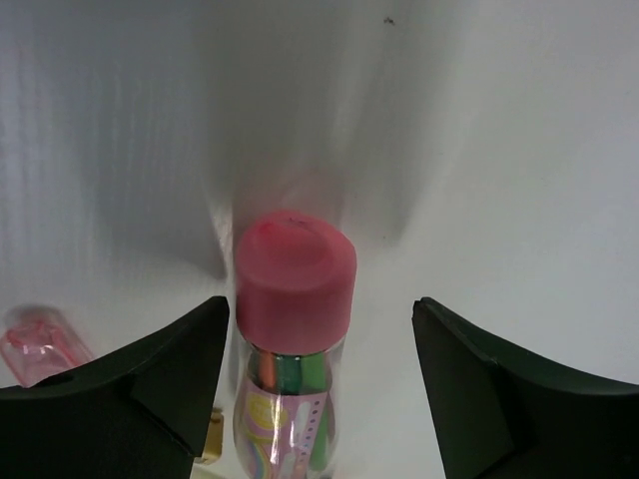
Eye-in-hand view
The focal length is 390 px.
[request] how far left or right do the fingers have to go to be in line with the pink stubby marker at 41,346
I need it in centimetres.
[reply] left by 10.6
